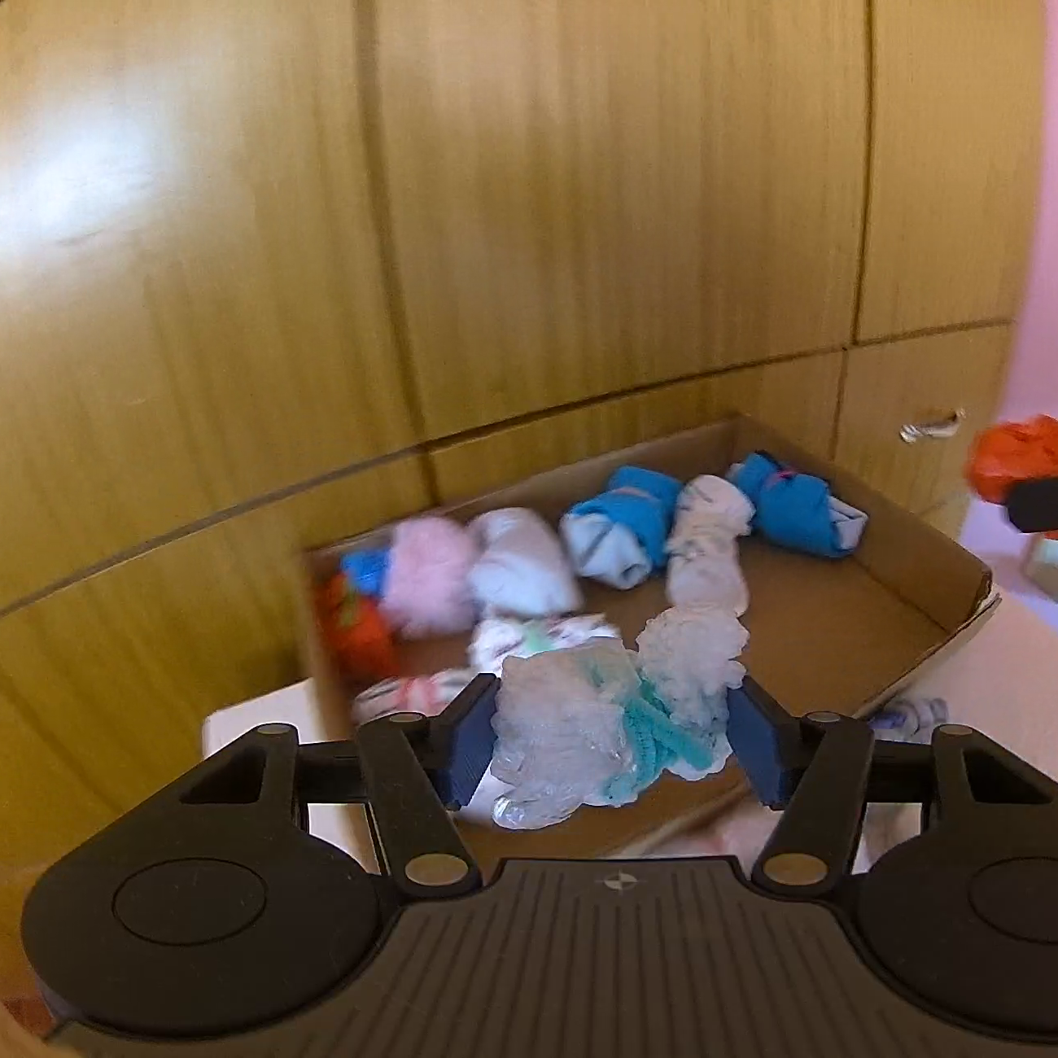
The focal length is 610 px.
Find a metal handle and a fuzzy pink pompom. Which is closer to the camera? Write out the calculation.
Metal handle: at (944, 427), depth ~ 57.7 cm
Fuzzy pink pompom: at (433, 553), depth ~ 30.6 cm
Depths: 30.6 < 57.7
Closer to the camera: fuzzy pink pompom
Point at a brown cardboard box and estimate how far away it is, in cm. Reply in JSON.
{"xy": [845, 633], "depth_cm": 31.7}
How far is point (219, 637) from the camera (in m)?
0.318
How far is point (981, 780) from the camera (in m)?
0.080
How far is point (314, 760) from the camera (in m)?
0.086
